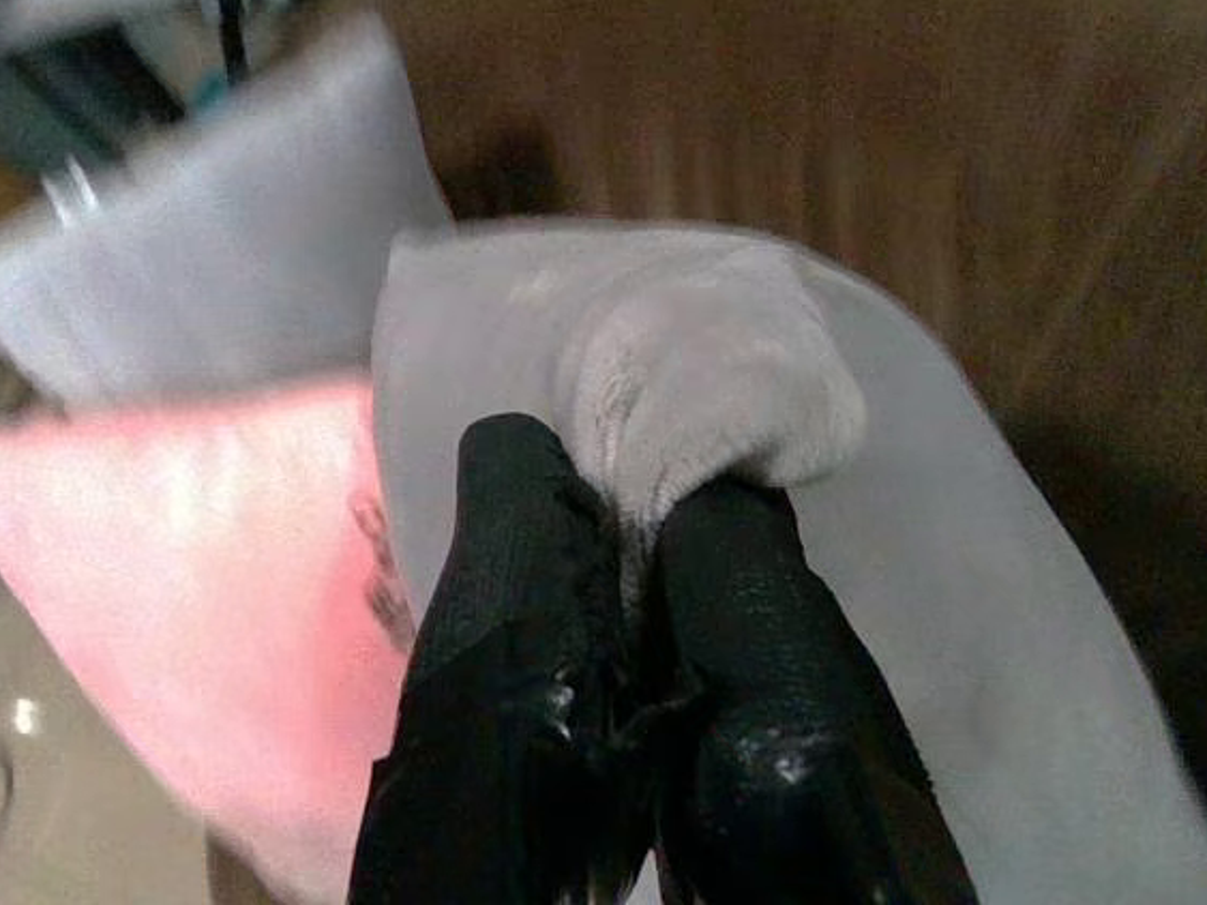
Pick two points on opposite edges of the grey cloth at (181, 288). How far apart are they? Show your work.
Physical size ≈ 23.6 cm
Endpoints: (26, 374), (424, 155)
Size in the image = √((424 - 26)² + (374 - 155)²) = 454 px
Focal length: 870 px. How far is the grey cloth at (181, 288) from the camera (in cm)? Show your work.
Depth = focal length · physical size / size in the image = 870 · 23.6 / 454 = 45.2 cm
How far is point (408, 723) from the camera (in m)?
0.062
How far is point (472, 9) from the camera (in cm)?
51.2
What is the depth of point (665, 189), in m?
0.478
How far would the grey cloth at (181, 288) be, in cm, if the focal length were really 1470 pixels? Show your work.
Depth = focal length · physical size / size in the image = 1470 · 23.6 / 454 = 76.4 cm
